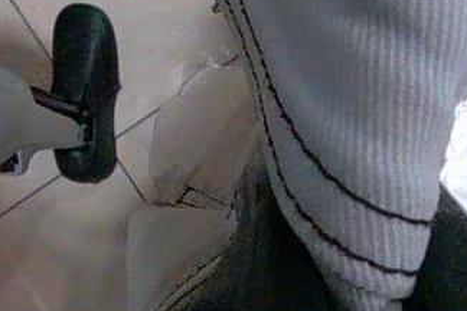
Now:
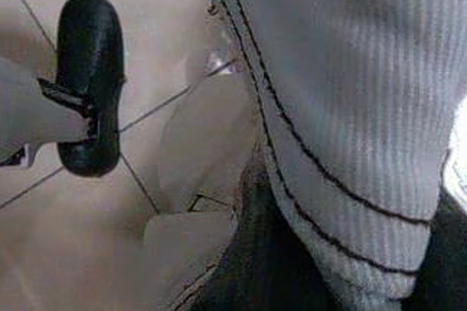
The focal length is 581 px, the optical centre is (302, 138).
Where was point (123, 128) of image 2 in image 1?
[119, 134]
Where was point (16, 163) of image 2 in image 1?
[10, 169]
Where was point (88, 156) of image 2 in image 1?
[85, 161]
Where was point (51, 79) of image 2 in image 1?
[45, 88]
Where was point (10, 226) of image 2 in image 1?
[12, 233]
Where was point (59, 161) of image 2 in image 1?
[56, 168]
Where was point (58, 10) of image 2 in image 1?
[53, 20]
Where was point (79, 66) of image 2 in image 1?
[75, 75]
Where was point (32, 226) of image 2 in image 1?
[33, 233]
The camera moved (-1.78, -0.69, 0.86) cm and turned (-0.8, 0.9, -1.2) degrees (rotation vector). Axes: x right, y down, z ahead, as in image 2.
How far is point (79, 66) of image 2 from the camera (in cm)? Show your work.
In image 1: (75, 75)
Lens distortion: small
Corrected for the turn = (75, 75) rotated by (0.8, -0.9, 1.2) degrees = (65, 61)
Parallax in x = 65 - 79 = -14 px
Pixels from centre = 65 - 302 = -237 px
Depth = (focal length × move right - pixels from centre × move ahead) / parallax = (581 × (-1.78) - (-237) × 0.86) / (-14) = (-1034.18 - (-203.82)) / (-14) = -830.36 / (-14) = 59.3 cm
